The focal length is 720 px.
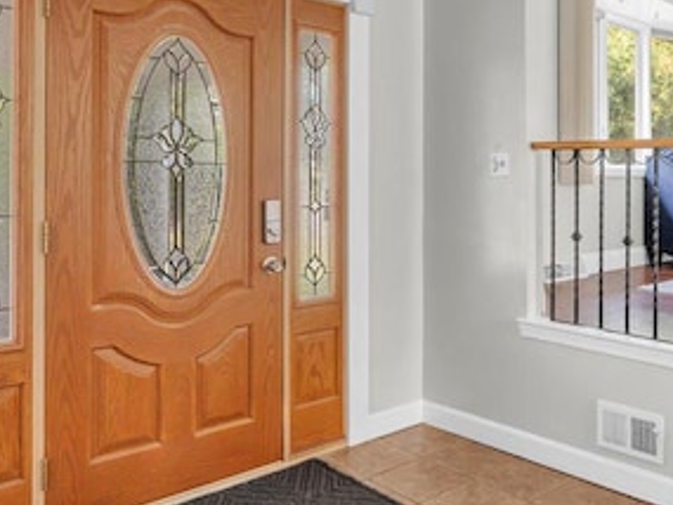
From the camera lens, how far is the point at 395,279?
3514 millimetres

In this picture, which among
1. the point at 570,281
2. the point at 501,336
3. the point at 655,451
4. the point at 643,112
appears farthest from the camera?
the point at 643,112

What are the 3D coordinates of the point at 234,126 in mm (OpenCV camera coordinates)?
(-390, -513, 2962)

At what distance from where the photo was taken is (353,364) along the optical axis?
11.1 feet

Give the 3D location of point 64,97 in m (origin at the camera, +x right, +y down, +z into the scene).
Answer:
(-0.90, -0.53, 2.60)

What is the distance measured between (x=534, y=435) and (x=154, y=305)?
5.51 feet

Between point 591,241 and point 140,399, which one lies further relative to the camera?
point 591,241

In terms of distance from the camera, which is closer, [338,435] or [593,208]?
[338,435]

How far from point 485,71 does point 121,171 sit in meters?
1.61

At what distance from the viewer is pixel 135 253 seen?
280 centimetres

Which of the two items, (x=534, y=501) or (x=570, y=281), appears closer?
(x=534, y=501)

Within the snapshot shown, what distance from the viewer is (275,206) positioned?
3076mm

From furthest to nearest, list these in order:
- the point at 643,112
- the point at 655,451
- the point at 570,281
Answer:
the point at 643,112 > the point at 570,281 > the point at 655,451

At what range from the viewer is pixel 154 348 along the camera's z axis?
286 centimetres

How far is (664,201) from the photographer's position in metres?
5.23

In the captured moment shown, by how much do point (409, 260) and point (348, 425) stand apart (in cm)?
83

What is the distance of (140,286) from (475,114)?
1.63 m

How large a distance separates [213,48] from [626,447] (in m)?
2.27

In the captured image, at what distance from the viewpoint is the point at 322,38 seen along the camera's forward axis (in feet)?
10.5

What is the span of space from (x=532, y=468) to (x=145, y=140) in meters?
2.07

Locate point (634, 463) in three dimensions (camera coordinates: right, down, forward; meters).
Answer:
(1.18, 0.84, 2.74)

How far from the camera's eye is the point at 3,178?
8.34 feet

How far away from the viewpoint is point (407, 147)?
3497 mm
